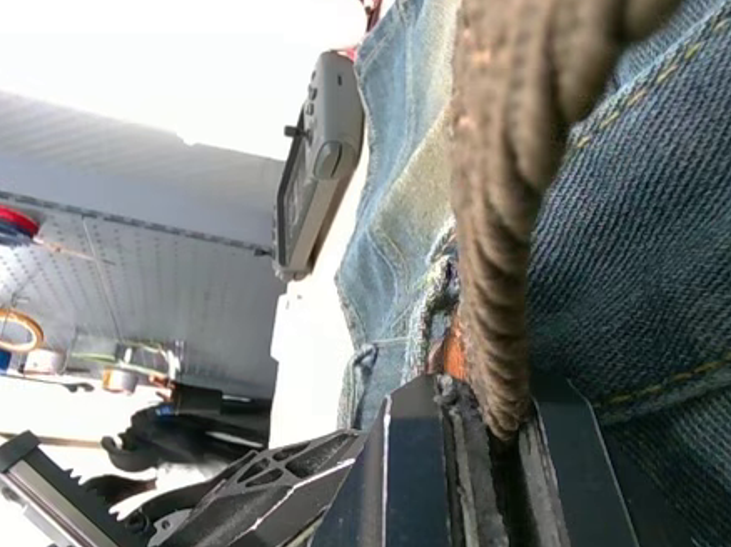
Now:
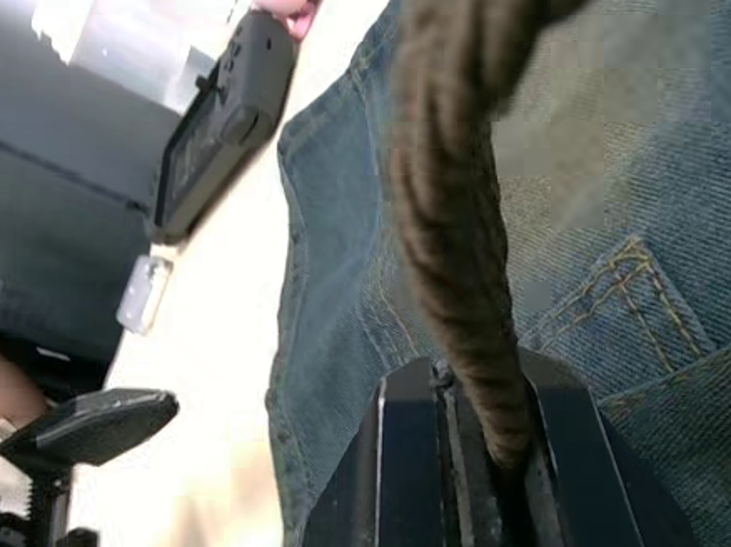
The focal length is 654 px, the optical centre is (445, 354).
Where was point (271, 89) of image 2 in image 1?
[348, 120]
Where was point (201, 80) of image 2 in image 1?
[290, 130]
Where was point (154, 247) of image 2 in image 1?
[289, 286]
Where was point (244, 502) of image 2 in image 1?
hidden
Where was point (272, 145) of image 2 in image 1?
[360, 170]
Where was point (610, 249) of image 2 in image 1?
moved
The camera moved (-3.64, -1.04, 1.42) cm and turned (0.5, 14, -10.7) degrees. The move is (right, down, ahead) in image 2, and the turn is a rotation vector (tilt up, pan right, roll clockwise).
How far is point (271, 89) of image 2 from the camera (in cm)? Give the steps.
Same point in image 1: (348, 120)
Lens distortion: small
Without the rotation = (348, 120) rotated by (-0.5, -14, 10.7) degrees = (226, 82)
Disparity in x = 226 - 271 = -45 px
Pixels from centre = 226 - 445 = -219 px
Depth = (focal length · move right - pixels from centre · move ahead) / disparity = (654 · (-3.64) - (-219) · 1.42) / (-45) = (-2380.56 - (-310.98)) / (-45) = -2069.58 / (-45) = 46.0 cm
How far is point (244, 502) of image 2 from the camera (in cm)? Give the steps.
Same point in image 1: hidden, so can't triangulate
Estimated depth ≈ 31.7 cm
